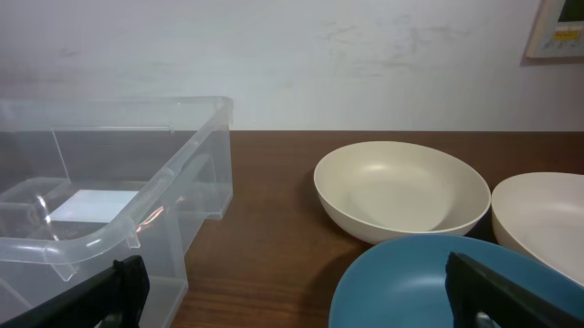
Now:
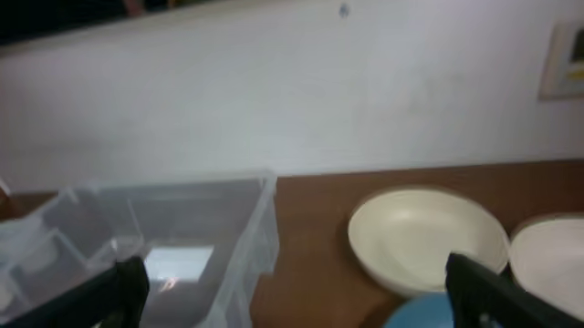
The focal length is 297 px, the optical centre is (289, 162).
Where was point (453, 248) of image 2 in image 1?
[426, 204]
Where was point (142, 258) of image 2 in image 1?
[61, 200]
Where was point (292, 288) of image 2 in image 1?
[242, 235]
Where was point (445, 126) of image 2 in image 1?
[425, 85]
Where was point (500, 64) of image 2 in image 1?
[489, 17]
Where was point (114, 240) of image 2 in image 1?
[32, 180]
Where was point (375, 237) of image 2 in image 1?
[343, 188]
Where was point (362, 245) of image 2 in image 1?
[328, 192]
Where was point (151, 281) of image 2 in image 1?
[70, 223]
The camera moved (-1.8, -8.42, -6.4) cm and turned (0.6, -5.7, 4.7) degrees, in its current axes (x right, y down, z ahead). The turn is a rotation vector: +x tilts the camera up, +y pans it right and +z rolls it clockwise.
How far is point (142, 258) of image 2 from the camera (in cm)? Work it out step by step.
Match in image 1: (61, 200)
Lens distortion: small
Corrected for the turn = (61, 200) rotated by (-0.6, 5.7, -4.7) degrees = (108, 217)
Disparity in y = 217 - 258 = -41 px
Pixels from centre = 217 - 162 = 55 px
Depth = (focal length · move down - pixels from centre · move ahead) / disparity = (297 · (-8.42) - 55 · (-6.4)) / (-41) = (-2500.74 - (-352)) / (-41) = -2148.74 / (-41) = 52.4 cm
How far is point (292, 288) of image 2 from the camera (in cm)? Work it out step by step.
Match in image 1: (242, 235)
Lens distortion: small
Corrected for the turn = (242, 235) rotated by (-0.6, 5.7, -4.7) degrees = (278, 240)
Disparity in y = 240 - 288 = -48 px
Pixels from centre = 240 - 162 = 78 px
Depth = (focal length · move down - pixels from centre · move ahead) / disparity = (297 · (-8.42) - 78 · (-6.4)) / (-48) = (-2500.74 - (-499.2)) / (-48) = -2001.54 / (-48) = 41.7 cm
